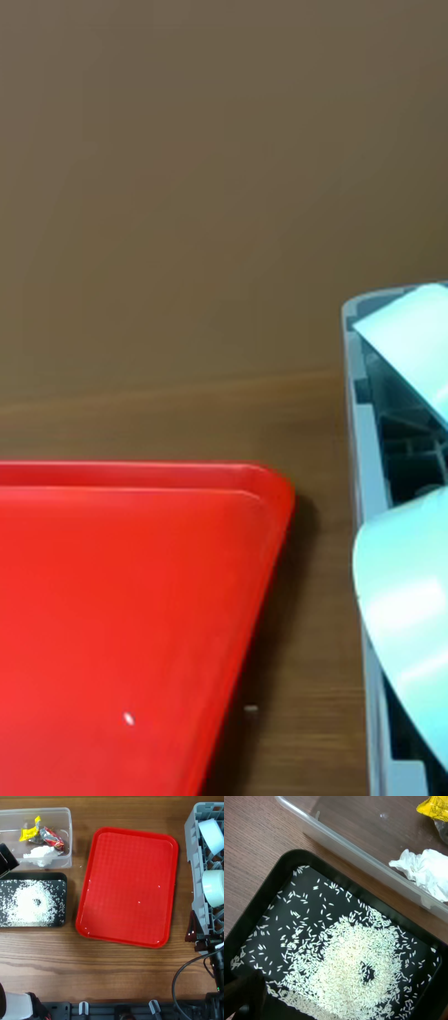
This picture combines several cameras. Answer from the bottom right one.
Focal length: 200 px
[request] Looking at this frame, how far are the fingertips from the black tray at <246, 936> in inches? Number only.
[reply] 8.2
